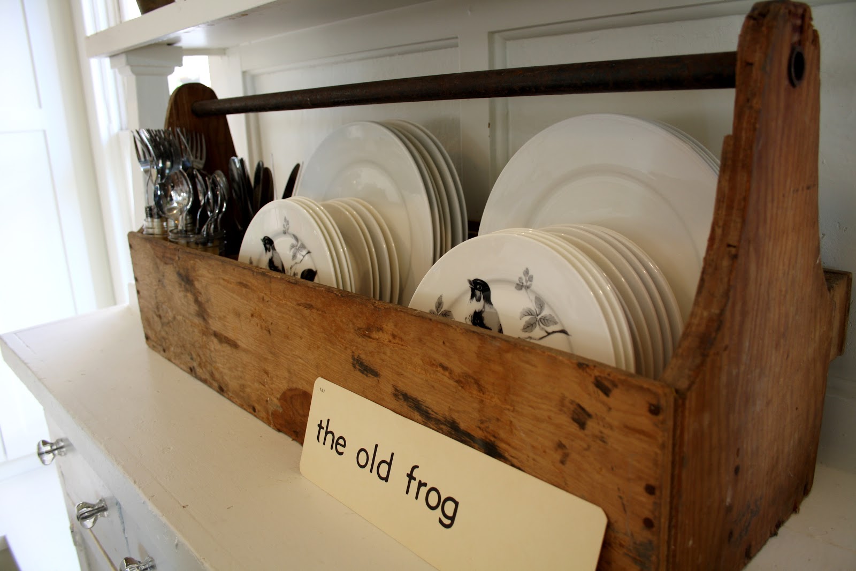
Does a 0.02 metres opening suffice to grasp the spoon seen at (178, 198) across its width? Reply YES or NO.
NO
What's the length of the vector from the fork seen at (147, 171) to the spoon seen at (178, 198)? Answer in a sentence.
They're about 0.06 metres apart.
